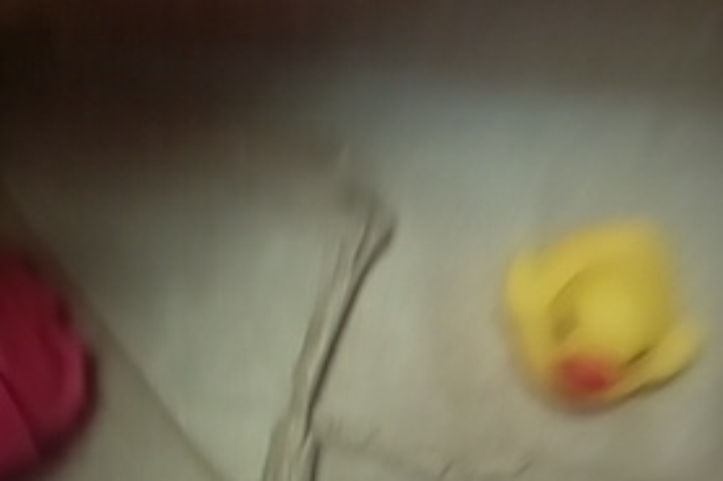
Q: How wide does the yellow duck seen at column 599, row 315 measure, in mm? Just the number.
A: 32
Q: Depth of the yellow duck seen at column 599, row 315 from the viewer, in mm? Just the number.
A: 146
